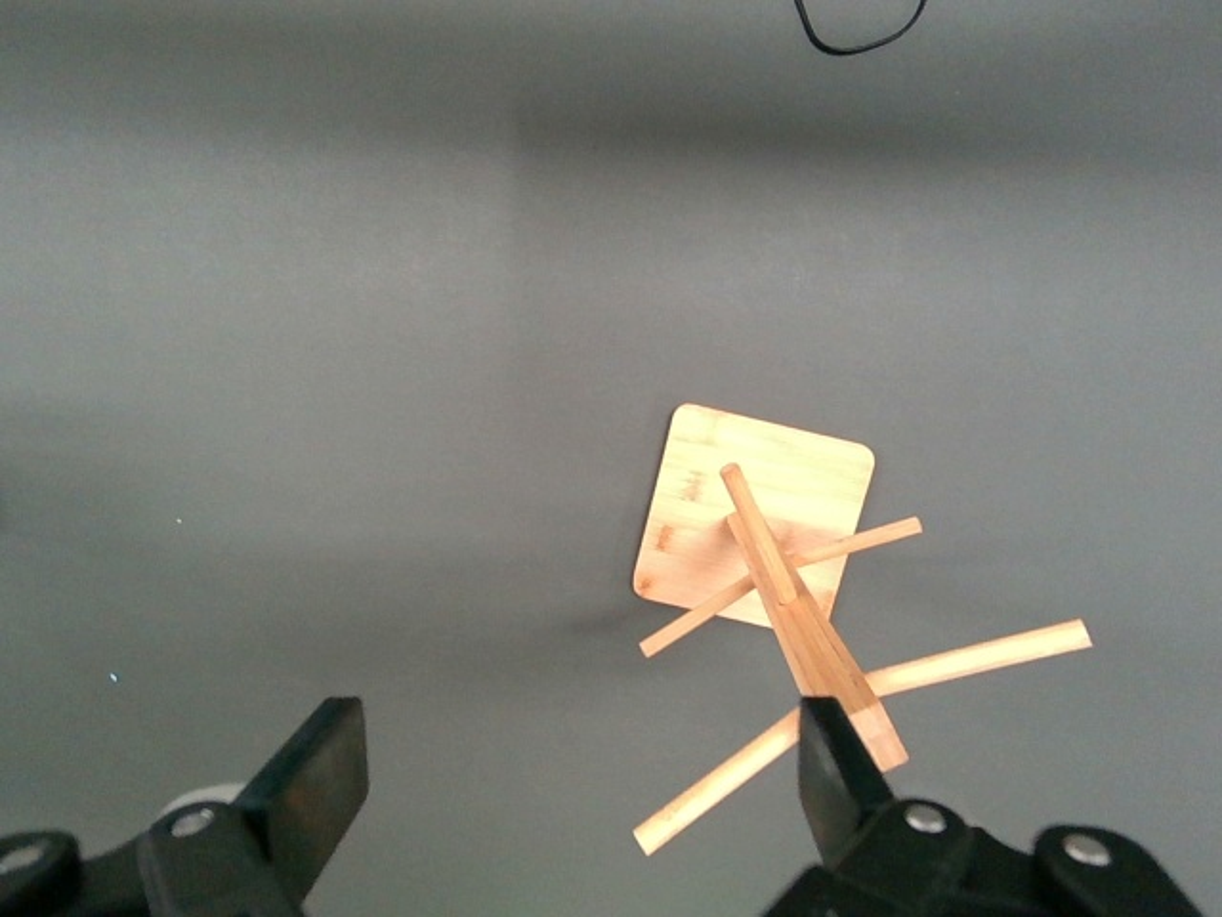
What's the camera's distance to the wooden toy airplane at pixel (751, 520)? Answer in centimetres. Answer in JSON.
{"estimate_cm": 37.2}
